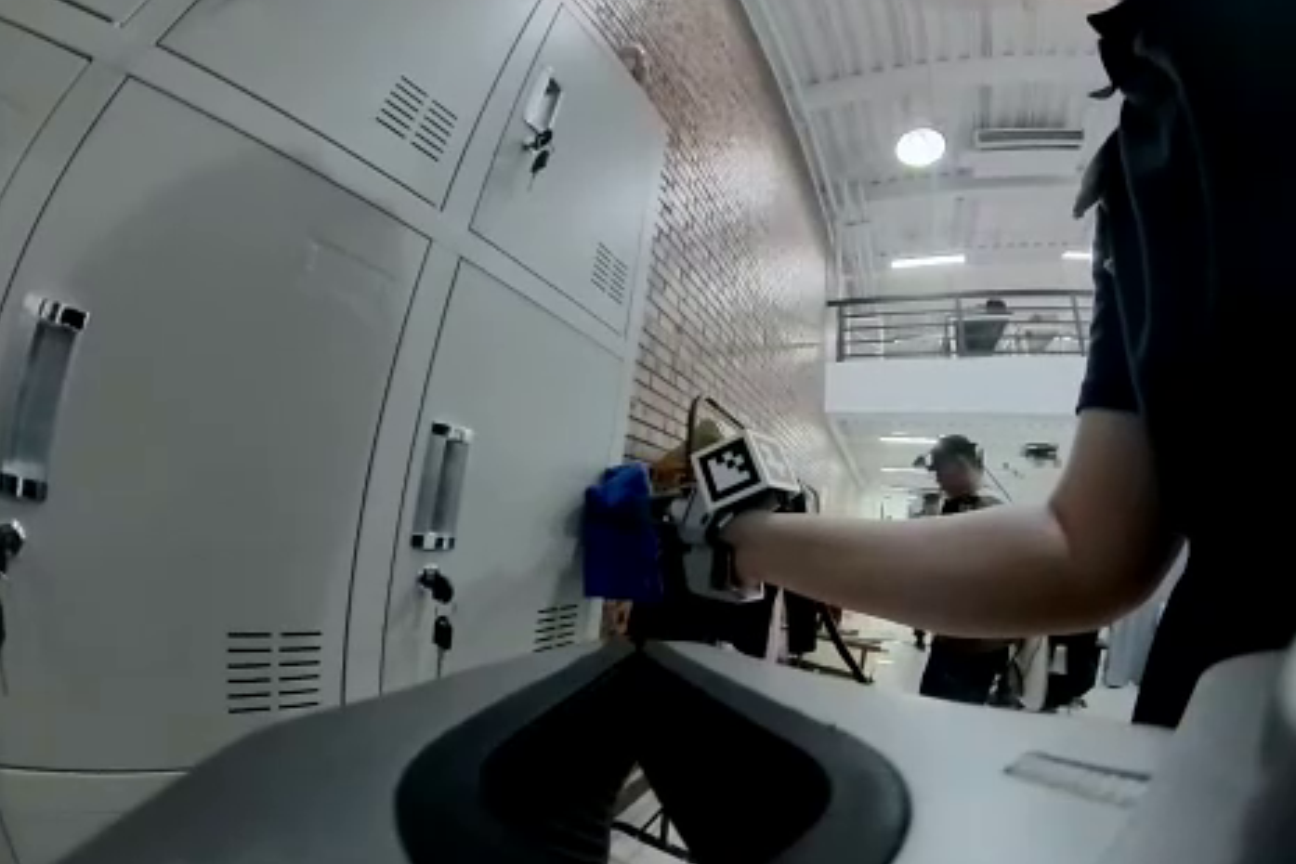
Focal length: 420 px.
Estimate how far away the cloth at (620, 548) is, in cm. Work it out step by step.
Actual size ≈ 15.8 cm
Edge pixels: (614, 467), (625, 600)
Size in the image = √((625 - 614)² + (600 - 467)²) = 133 px
Distance from the camera = focal length · actual size / size in the image = 420 · 15.8 / 133 = 49.9 cm
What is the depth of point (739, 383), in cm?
226.0
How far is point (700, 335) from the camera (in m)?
1.846
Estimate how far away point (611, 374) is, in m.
0.535
